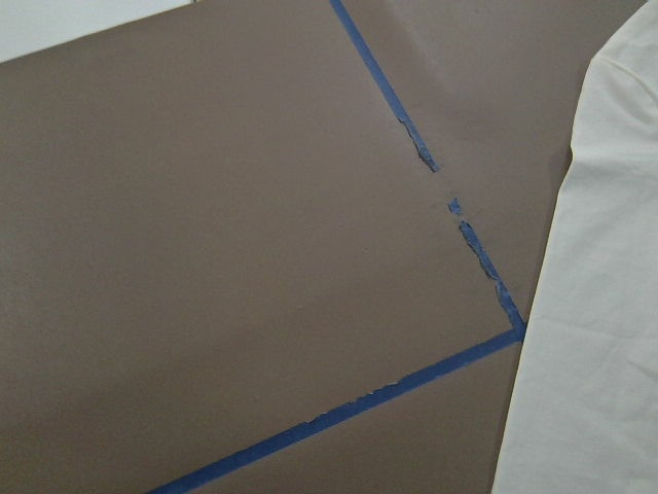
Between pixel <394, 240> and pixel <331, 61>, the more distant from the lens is pixel <331, 61>.
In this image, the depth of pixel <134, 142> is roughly 41 cm.
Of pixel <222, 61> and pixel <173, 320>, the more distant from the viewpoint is pixel <222, 61>.
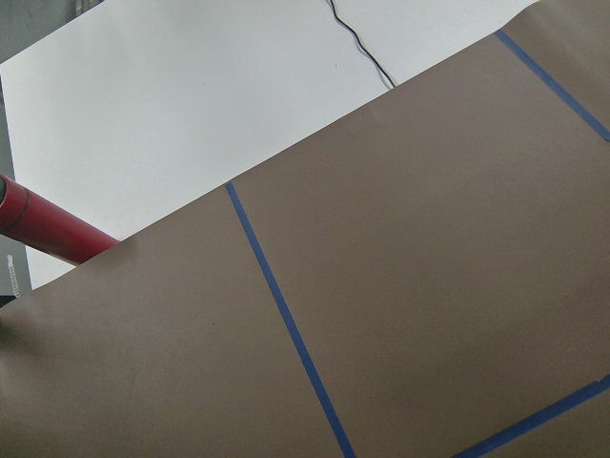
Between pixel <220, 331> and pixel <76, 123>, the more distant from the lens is pixel <76, 123>.
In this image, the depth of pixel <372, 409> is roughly 44 cm.
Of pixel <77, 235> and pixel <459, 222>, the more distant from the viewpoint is pixel <77, 235>.
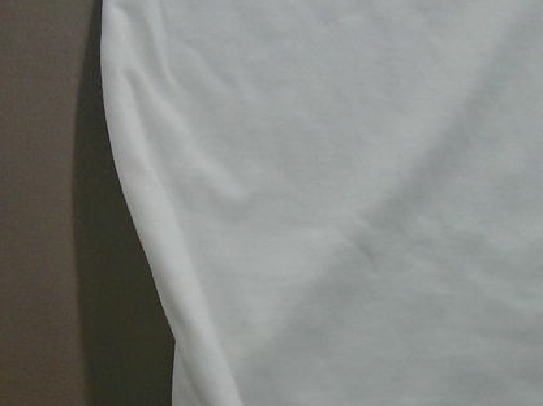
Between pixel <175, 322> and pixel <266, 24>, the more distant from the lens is pixel <266, 24>.
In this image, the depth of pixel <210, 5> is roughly 24 cm.
